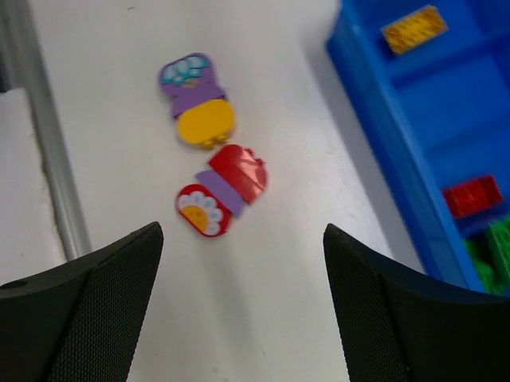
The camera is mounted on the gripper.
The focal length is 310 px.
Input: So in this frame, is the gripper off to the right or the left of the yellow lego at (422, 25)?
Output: Left
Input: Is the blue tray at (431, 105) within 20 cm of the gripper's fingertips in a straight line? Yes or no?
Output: No
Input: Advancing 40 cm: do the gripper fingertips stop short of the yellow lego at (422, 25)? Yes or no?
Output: No
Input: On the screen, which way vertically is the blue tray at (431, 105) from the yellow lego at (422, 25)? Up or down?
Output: Down
